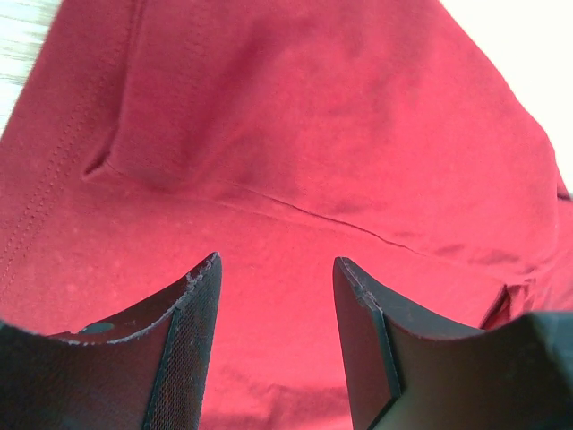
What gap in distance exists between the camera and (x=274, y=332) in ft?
0.781

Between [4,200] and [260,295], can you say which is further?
[260,295]

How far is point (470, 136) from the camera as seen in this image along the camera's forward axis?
0.231 metres

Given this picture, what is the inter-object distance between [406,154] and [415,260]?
0.304 feet

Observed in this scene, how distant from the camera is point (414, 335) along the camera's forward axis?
63 millimetres

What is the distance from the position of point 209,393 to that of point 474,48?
0.274 meters

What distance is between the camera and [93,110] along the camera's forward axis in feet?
0.442

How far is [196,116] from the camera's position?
0.150 meters

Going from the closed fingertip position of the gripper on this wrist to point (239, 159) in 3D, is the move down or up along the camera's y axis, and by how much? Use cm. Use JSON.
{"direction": "up", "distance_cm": 4.6}

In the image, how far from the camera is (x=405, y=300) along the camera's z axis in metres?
0.094

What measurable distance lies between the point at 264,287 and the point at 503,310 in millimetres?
283

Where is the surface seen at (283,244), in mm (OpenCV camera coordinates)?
(-2, 16, 206)

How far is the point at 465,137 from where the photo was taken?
229mm

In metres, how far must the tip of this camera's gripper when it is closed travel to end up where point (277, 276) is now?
0.069

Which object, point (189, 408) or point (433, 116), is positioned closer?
point (189, 408)

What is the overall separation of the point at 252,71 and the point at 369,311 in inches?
4.45

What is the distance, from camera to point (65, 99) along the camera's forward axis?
129mm

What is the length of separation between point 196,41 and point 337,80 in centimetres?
6.9

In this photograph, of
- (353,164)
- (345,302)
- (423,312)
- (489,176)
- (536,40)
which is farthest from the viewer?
(489,176)

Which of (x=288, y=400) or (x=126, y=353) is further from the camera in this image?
(x=288, y=400)

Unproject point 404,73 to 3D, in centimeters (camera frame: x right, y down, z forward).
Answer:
(6.2, -7.6, 18.6)

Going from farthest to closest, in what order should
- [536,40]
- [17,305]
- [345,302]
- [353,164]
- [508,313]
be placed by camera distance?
1. [508,313]
2. [536,40]
3. [353,164]
4. [17,305]
5. [345,302]

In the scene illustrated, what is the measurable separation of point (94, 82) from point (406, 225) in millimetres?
197

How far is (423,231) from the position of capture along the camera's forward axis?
0.822 ft

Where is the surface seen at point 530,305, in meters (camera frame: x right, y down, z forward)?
(0.257, 0.094, 0.368)

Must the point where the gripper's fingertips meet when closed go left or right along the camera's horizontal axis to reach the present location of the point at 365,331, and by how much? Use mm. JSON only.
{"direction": "right", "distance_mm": 24}

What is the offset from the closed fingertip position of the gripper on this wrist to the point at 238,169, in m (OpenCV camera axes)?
(-0.020, -0.041, 0.022)
